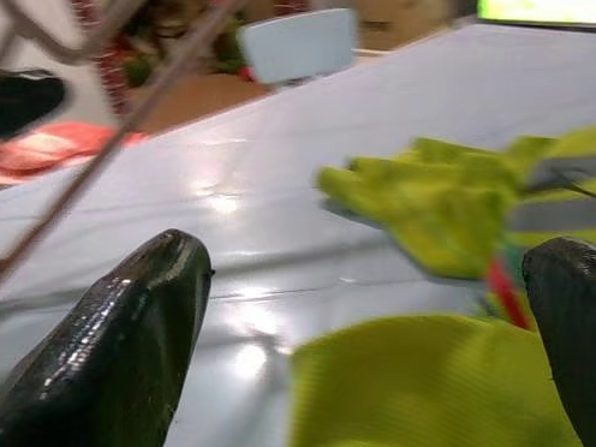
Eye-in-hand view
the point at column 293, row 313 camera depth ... 9 inches
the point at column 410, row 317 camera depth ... 6 inches
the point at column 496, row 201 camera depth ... 10 inches
